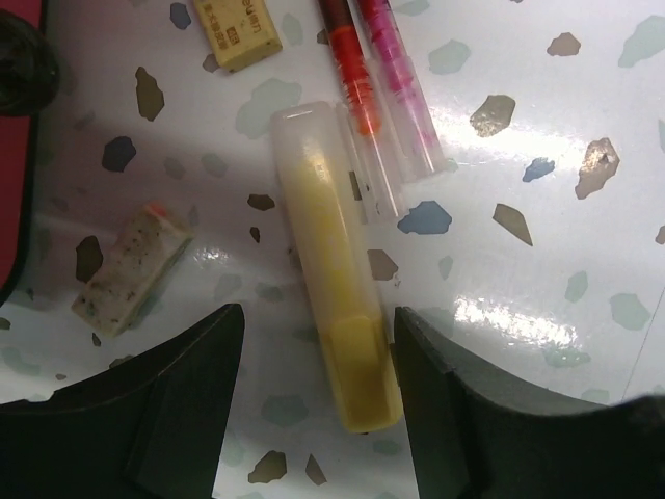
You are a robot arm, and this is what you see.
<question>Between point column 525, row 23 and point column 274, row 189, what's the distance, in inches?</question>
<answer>~4.0 inches</answer>
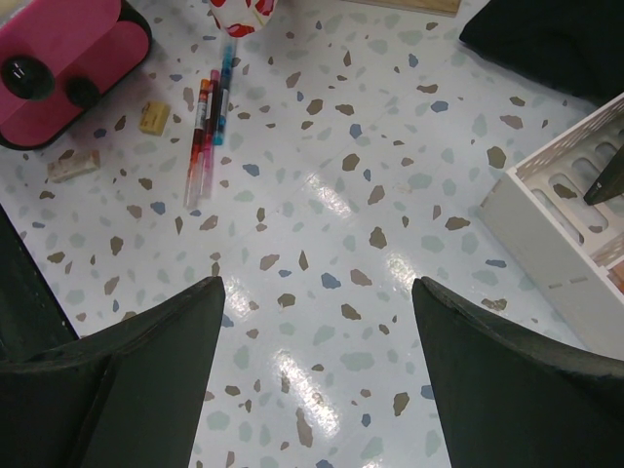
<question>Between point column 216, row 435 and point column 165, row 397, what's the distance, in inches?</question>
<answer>~10.6 inches</answer>
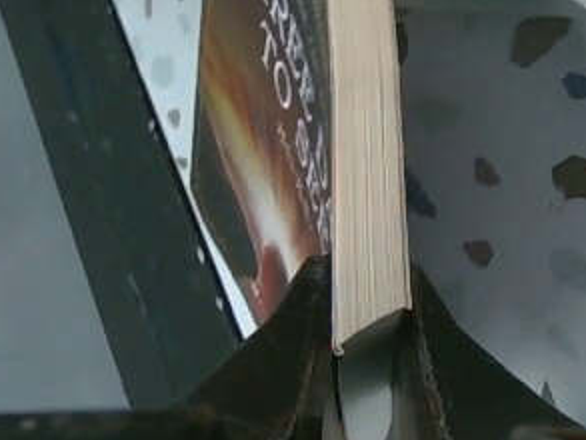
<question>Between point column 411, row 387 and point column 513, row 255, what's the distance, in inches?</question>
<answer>~5.7 inches</answer>
